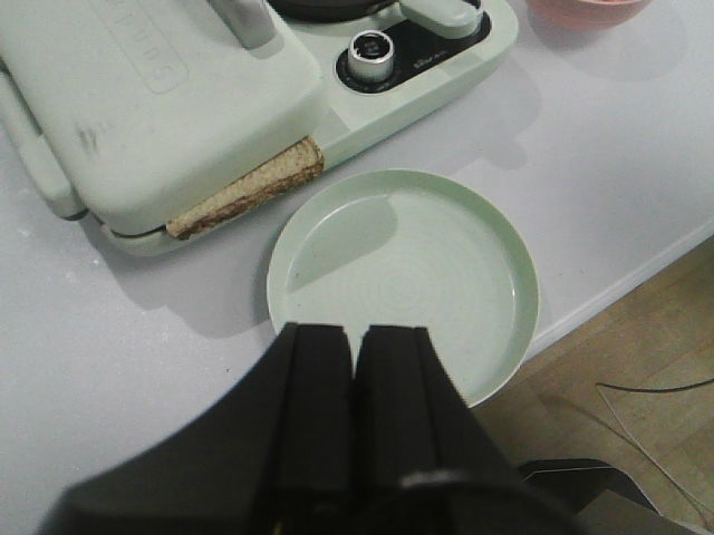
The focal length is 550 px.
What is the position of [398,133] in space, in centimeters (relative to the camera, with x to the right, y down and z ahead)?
(3.4, -9.1, 45.5)

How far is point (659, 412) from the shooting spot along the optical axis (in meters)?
1.14

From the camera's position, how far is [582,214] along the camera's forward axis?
42.4 centimetres

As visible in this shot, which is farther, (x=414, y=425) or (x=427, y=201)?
(x=427, y=201)

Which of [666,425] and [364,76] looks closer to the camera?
[364,76]

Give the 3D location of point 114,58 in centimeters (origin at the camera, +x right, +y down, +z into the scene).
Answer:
(-15.2, -11.5, 34.5)

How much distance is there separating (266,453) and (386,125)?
1.153 feet

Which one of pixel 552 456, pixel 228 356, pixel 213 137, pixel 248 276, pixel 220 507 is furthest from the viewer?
pixel 552 456

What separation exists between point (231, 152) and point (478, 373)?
211 millimetres

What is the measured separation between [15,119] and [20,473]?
22.1cm

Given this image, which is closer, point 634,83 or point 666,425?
point 634,83

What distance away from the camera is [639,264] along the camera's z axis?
405mm

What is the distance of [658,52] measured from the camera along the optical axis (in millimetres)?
501

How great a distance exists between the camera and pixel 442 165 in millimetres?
443

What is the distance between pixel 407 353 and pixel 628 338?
1.26 meters

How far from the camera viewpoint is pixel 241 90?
329 millimetres

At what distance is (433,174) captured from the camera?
40.8 centimetres

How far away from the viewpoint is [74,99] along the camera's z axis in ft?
1.10

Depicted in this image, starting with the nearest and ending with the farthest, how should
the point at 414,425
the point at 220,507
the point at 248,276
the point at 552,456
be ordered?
the point at 220,507 → the point at 414,425 → the point at 248,276 → the point at 552,456

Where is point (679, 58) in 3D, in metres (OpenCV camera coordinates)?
(0.291, -0.167, 0.498)

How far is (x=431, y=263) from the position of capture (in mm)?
396

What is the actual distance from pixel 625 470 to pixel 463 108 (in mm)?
940

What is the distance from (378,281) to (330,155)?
0.314 ft
